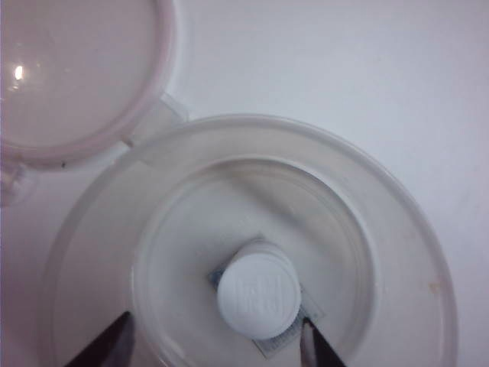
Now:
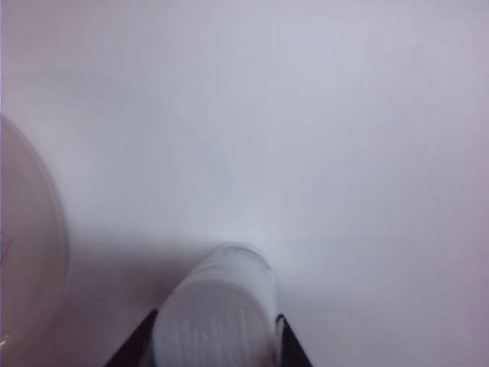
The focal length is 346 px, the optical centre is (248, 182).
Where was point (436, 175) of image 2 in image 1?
out of view
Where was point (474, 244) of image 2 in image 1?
out of view
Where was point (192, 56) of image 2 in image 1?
out of view
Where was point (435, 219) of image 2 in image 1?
out of view
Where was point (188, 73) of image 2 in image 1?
out of view
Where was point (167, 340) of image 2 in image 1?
moved
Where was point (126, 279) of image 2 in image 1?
out of view
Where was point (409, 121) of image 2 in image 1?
out of view
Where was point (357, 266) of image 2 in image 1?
out of view
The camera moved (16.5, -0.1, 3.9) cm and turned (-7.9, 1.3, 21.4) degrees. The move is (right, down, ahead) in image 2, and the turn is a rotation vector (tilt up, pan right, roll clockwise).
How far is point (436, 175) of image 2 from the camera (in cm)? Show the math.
In image 1: out of view, so can't triangulate
Depth: about 15.6 cm
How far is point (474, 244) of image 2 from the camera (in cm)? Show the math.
In image 1: out of view, so can't triangulate
Depth: about 15.7 cm
